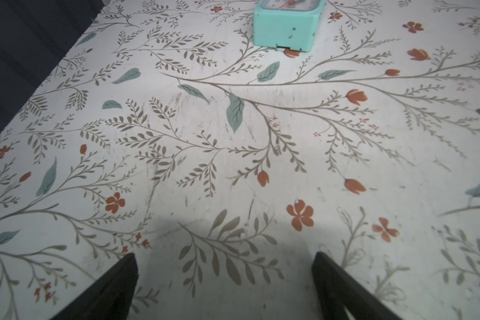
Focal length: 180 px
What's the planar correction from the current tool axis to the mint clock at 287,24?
0.058 metres to the right, 0.117 metres up.
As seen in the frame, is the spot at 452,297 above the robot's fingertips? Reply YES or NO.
NO.
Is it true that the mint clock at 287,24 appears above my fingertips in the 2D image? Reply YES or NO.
YES.
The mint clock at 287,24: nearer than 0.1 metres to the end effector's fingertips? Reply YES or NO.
NO.
